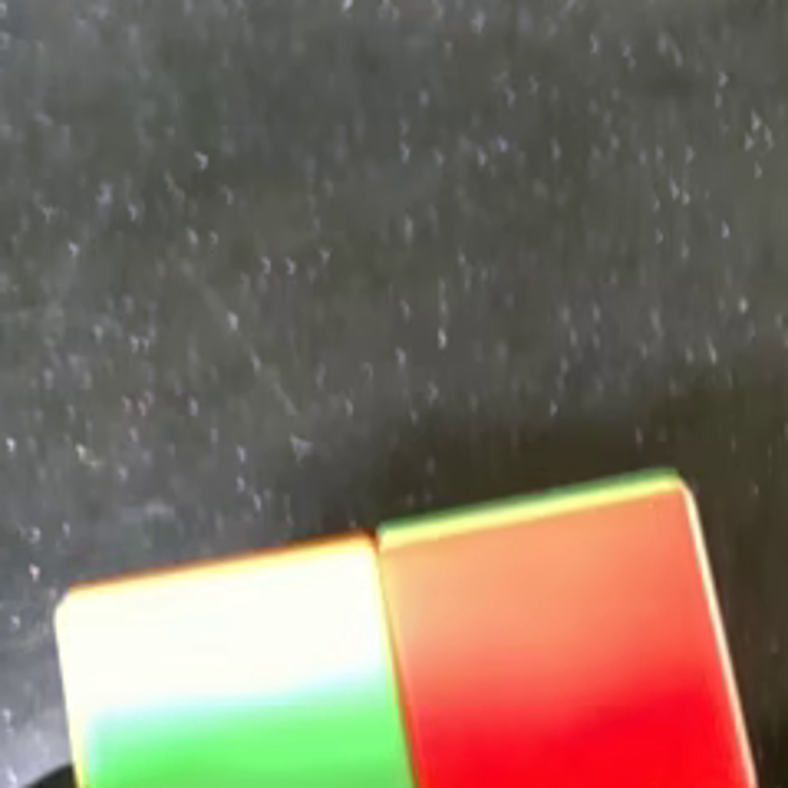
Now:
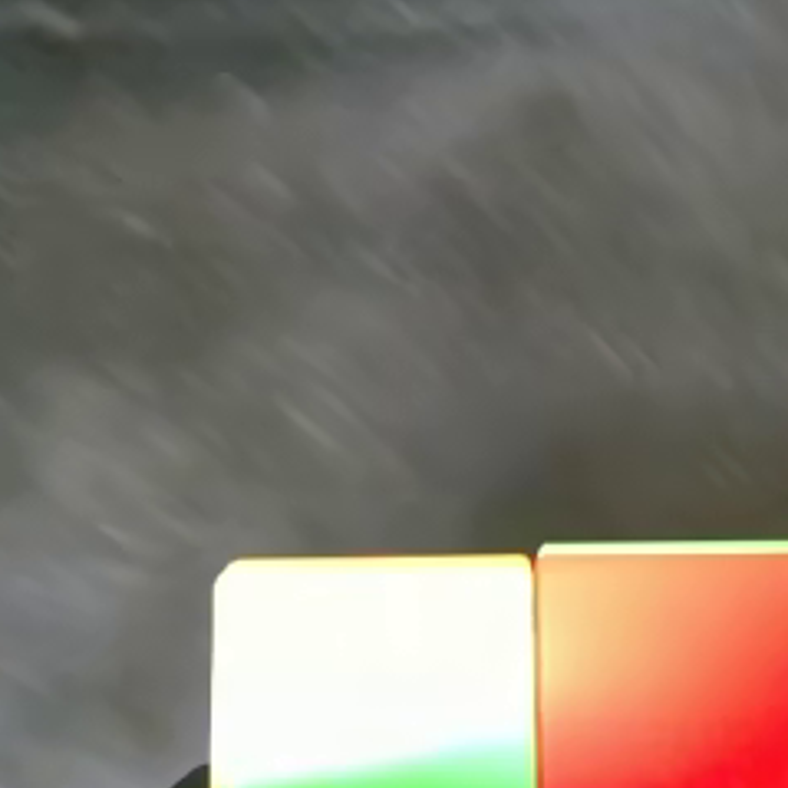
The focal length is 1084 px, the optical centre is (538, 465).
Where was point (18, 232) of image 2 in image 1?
out of view
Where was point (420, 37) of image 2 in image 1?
out of view
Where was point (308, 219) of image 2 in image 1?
out of view
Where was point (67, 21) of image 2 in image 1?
out of view
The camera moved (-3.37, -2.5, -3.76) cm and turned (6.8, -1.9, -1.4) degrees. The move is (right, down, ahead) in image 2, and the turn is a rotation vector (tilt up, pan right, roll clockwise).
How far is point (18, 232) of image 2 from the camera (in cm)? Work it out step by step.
Match in image 1: out of view, so can't triangulate
Depth ≈ 19.6 cm
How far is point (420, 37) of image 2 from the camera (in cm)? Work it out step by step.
Match in image 1: out of view, so can't triangulate
Depth ≈ 20.5 cm
